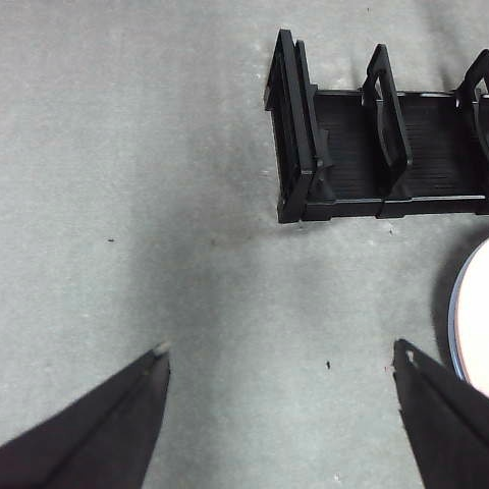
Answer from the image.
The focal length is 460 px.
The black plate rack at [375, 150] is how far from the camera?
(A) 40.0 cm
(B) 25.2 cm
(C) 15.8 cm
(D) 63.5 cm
(A)
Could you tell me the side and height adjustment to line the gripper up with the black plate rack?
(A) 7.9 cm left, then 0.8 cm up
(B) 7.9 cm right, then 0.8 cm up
(B)
